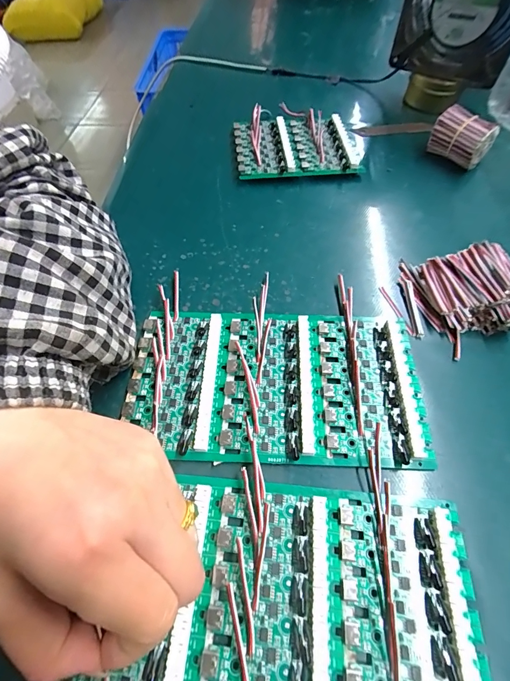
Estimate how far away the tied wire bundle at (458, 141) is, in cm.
34.9
